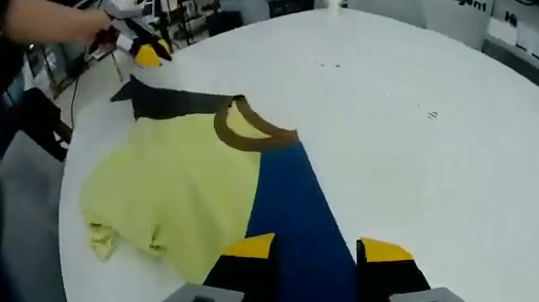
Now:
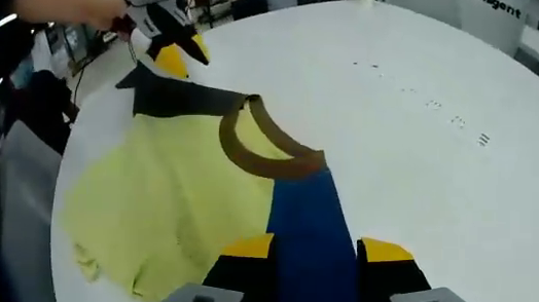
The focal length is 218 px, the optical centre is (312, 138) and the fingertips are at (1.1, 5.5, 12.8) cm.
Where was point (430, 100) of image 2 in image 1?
[400, 95]
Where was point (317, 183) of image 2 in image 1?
[296, 163]
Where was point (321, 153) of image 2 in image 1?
[293, 132]
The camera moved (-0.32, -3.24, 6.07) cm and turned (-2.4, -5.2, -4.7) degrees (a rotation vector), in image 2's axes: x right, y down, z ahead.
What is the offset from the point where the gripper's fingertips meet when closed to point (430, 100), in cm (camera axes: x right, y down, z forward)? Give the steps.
Same point in image 1: (400, 95)
Lens distortion: too large to triangulate
Depth ≈ 26.9 cm
Right of the camera ≈ 16.4 cm
Down from the camera ≈ -5.4 cm
Offset = (right, down, depth) - fingertips = (16.4, -5.4, 26.9) - (1.1, 5.5, 12.8) = (15.3, -10.9, 14.1) cm
If I closed now, would that point be between the fingertips? no
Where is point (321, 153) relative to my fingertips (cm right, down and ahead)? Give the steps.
Same point in image 1: (293, 132)
Lens distortion: small
Without the rotation = (293, 132) rotated by (2.4, 5.2, 4.7) degrees = (314, 122)
Disparity in y = 122 - 153 = -31 px
Pixels from centre = 122 - 138 = -16 px
Depth = (focal length * move down - pixels from centre * move ahead) / disparity = (218 * (-3.24) - (-16) * 6.07) / (-31) = (-706.32 - (-97.12)) / (-31) = -609.2 / (-31) = 19.7 cm
Right of the camera = (x - centre x) * depth / focal length = (321 - 312) * 19.7 / 218 = 0.8 cm
Down from the camera = (y - centre y) * depth / focal length = (153 - 138) * 19.7 / 218 = 1.4 cm
Offset = (right, down, depth) - fingertips = (0.8, 1.4, 19.7) - (1.1, 5.5, 12.8) = (-0.3, -4.1, 6.9) cm
If I closed now, would that point be between the fingertips? no
